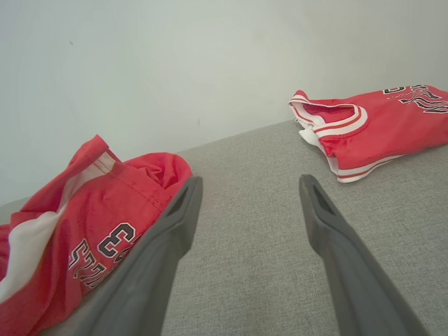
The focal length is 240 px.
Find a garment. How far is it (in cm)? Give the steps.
Location: (39, 259)
Edges: (29, 200), (99, 283)
Span in pixels = √((99 − 29)² + (283 − 200)²) = 109 px
Real span ≈ 9.2 cm
Depth = focal length × real span ÷ span in pixels = 240 × 9.2 ÷ 109 = 20.3 cm
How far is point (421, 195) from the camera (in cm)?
21.7
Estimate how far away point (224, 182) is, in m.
0.31
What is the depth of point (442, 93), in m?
0.34
